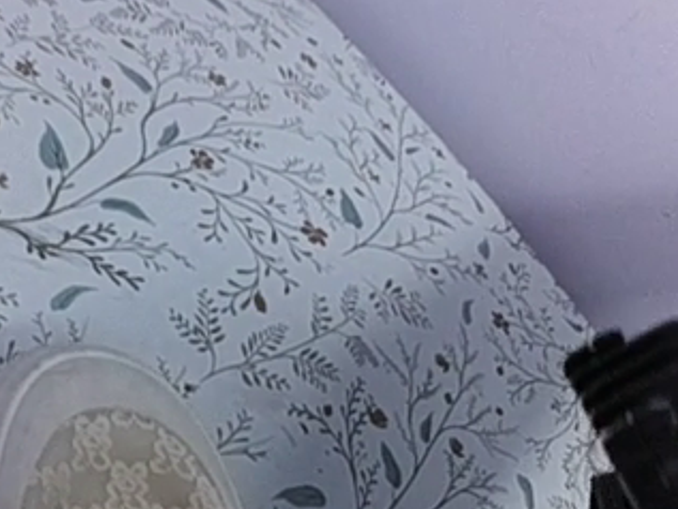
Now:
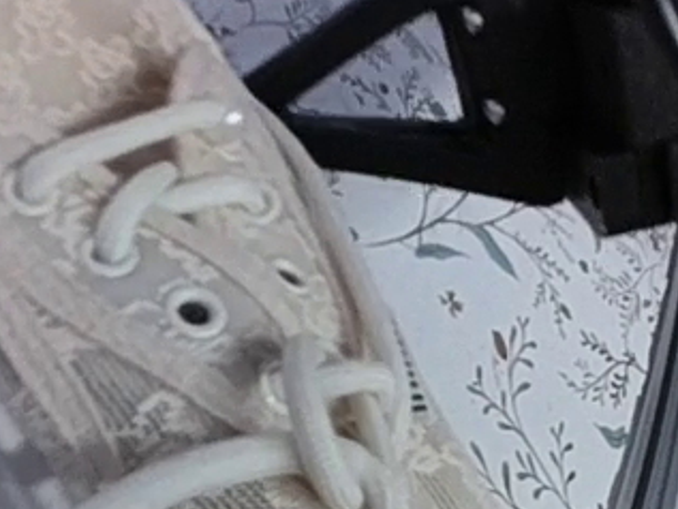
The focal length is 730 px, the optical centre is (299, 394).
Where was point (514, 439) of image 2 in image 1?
out of view
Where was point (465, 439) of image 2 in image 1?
out of view
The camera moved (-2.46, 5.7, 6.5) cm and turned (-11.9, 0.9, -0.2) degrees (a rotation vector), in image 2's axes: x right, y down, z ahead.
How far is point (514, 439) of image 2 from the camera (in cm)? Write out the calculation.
Match in image 1: out of view, so can't triangulate
Depth ~ 23.7 cm
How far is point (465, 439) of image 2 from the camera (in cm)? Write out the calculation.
Match in image 1: out of view, so can't triangulate
Depth ~ 22.0 cm
